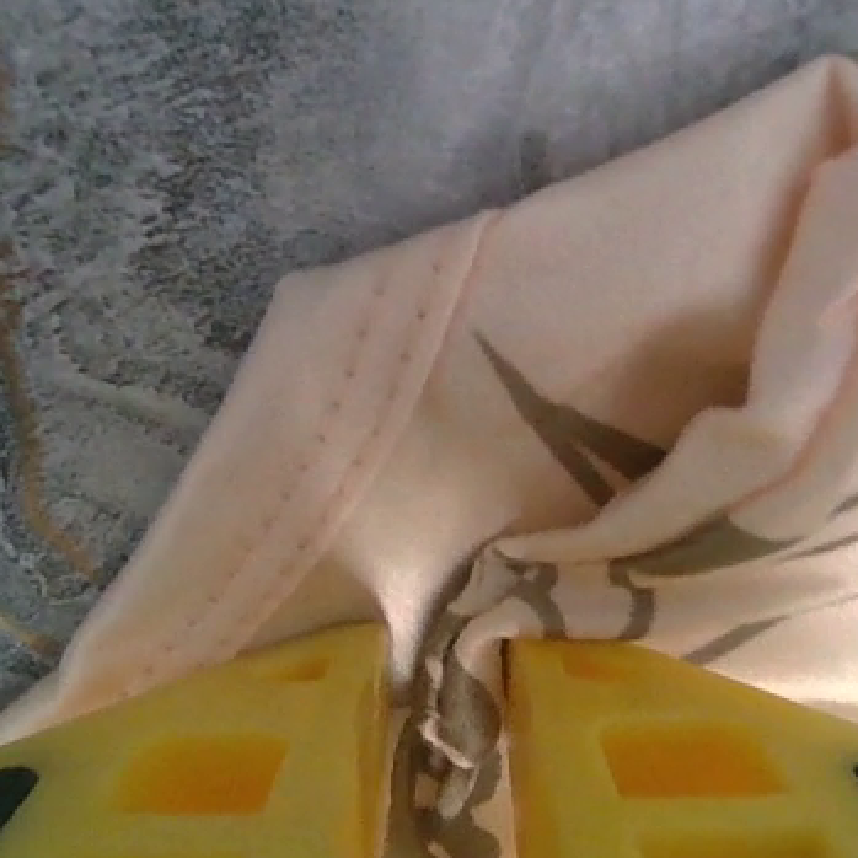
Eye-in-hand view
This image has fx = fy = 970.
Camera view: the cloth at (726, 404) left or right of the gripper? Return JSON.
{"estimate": "right"}
